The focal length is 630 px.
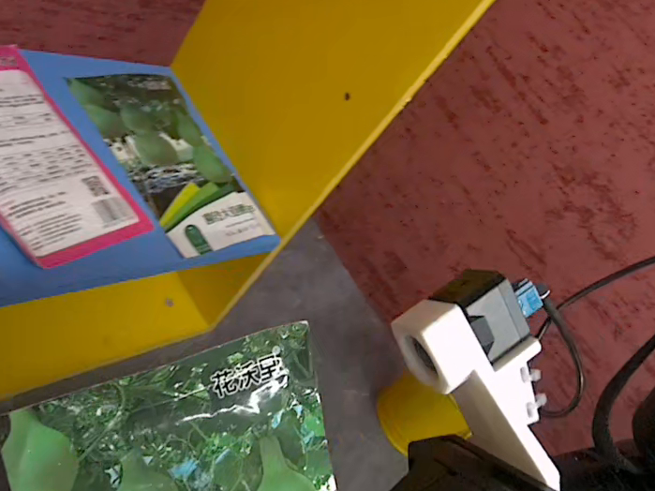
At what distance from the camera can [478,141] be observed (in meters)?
0.83

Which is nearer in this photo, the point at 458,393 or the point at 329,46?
the point at 458,393

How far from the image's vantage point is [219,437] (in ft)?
0.75

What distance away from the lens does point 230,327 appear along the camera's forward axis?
0.67m

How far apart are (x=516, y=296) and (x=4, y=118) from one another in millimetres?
359

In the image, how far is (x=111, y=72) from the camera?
554mm

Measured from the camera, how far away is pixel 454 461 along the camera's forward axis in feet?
0.94

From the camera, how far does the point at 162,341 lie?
0.59m

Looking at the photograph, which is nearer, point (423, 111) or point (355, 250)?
point (423, 111)

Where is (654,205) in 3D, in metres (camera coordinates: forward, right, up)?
(0.724, 0.363, 0.037)

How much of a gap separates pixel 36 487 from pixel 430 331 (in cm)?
15.3

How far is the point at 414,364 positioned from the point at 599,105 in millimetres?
573

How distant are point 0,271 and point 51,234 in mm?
45

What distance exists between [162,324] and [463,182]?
1.441ft

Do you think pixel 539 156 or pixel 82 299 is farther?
pixel 539 156

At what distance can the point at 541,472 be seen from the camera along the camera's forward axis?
0.26m

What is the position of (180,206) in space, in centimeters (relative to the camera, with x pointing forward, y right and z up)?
(50.4, -11.7, 2.6)

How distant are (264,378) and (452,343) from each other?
0.252 ft

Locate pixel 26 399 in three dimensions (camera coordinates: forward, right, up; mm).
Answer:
(478, -236, -115)

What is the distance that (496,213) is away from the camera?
0.82m

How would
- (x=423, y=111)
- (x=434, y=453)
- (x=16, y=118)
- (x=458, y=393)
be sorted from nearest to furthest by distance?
(x=458, y=393)
(x=434, y=453)
(x=16, y=118)
(x=423, y=111)

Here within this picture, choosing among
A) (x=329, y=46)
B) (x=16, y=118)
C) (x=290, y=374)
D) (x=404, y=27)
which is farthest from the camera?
(x=329, y=46)

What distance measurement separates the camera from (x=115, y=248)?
43.6 centimetres
